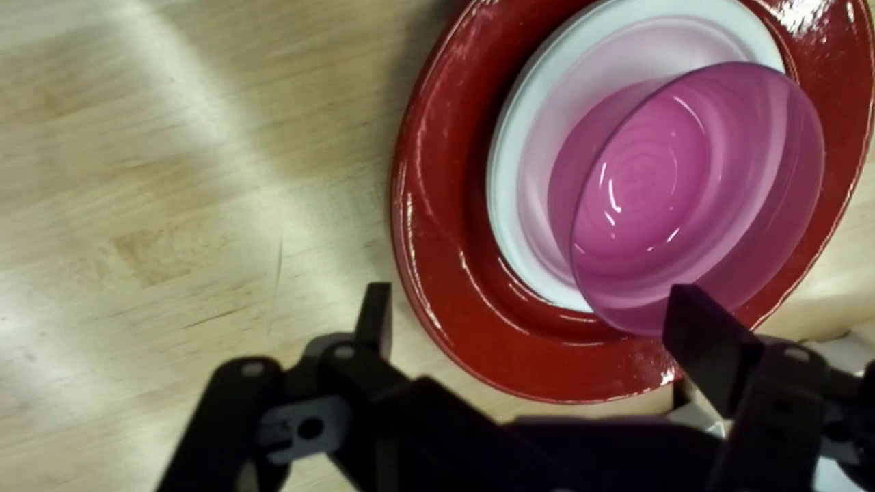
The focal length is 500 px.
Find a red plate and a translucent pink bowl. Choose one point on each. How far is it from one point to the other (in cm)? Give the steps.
Red plate: pixel (539, 349), depth ≈ 27.4 cm
Translucent pink bowl: pixel (685, 178), depth ≈ 26.4 cm
Offset in the image plane ≈ 11.9 cm
Depth offset = 27.4 − 26.4 = 1.0 cm
Straight-line distance = √(offset in the image plane² + depth offset²) = √(11.9² + 1.0²) = 11.9 cm
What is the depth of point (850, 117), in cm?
25.9
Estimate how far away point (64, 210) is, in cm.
20.2
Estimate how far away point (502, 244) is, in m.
0.242
